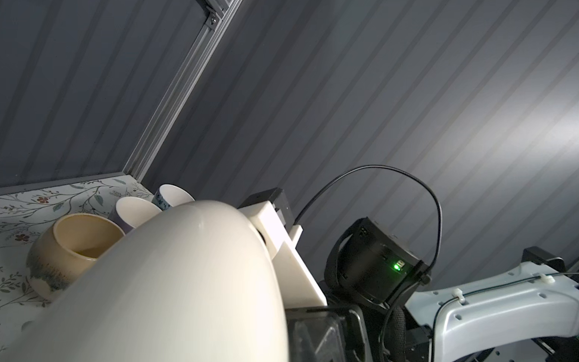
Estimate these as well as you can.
Give an estimate of the distance between the surface at x=290, y=55 and the surface at x=382, y=200.
Answer: 39.9 cm
How far back from the lens is the surface at x=222, y=100?
Answer: 65.2 cm
Between the surface at x=538, y=8 and the surface at x=17, y=32, which is nearer the lens?
Answer: The surface at x=17, y=32
Can you tell how far the surface at x=290, y=55 is from the camera?
Answer: 62.0 cm
Find the distance between the surface at x=222, y=100 and the surface at x=503, y=101.
Answer: 64.9 cm
In this picture, how far from the camera is the surface at x=500, y=315?
Answer: 25.7 cm
